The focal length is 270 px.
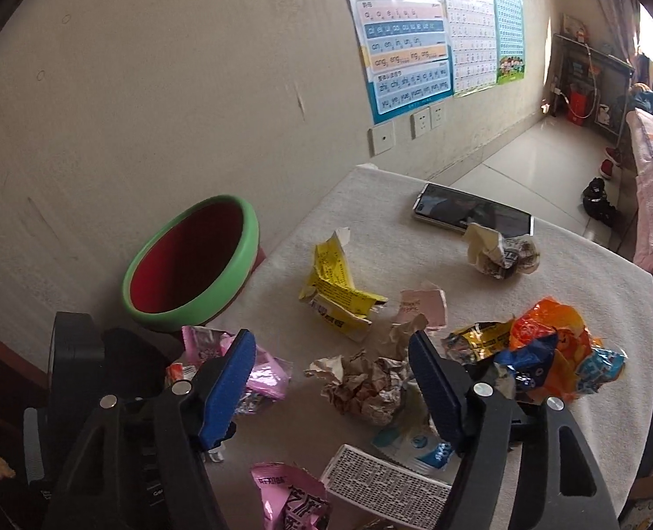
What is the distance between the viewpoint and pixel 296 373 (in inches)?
9.64

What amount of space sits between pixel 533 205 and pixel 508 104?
0.60m

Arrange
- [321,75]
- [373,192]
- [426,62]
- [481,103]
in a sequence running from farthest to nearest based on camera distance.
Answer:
[481,103], [426,62], [321,75], [373,192]

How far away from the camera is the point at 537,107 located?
3.930 ft

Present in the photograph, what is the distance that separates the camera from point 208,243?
1.593ft

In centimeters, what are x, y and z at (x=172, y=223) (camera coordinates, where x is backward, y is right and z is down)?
(-43.5, -28.1, -7.6)

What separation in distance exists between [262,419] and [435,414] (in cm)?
19.8

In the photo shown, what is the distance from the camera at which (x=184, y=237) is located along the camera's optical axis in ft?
1.50

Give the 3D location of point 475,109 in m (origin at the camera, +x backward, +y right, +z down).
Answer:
(-0.850, 0.606, -0.641)

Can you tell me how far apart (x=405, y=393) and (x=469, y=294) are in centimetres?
13.0

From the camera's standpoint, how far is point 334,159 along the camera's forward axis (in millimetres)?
659

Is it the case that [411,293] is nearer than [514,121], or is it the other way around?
[411,293]

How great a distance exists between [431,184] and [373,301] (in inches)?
8.41

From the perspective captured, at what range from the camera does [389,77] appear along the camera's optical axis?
1.912 feet

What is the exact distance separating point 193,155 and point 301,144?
24.8cm

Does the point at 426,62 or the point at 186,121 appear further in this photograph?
the point at 426,62

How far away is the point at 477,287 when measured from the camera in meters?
0.25

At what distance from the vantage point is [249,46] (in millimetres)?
377

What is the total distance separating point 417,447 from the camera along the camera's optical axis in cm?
15.3

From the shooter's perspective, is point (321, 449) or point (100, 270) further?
point (100, 270)

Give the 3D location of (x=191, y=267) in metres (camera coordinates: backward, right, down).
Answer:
(-0.493, -0.269, 0.004)

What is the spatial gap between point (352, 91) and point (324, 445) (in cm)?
68.5

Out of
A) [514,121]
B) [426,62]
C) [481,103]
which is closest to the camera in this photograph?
[426,62]
